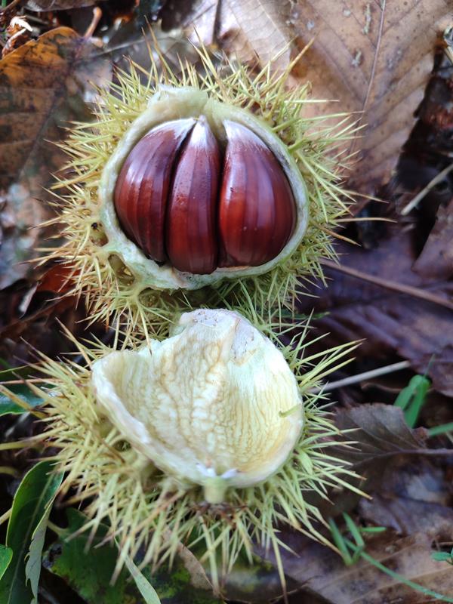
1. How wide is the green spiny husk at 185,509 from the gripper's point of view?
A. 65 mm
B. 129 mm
A
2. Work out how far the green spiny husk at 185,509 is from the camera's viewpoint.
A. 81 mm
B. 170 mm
B
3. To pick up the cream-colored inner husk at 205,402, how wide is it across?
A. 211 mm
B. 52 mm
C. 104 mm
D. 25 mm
B
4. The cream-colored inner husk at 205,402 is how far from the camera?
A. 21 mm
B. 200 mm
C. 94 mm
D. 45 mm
B
